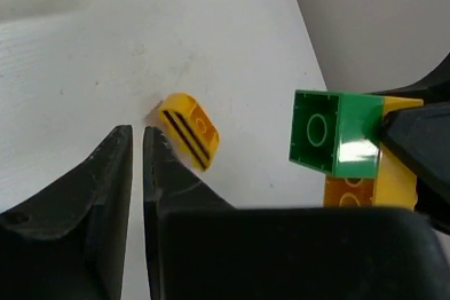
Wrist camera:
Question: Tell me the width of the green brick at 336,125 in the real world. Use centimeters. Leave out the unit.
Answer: 3.3

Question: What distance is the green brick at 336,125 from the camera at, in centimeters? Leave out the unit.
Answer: 16.8

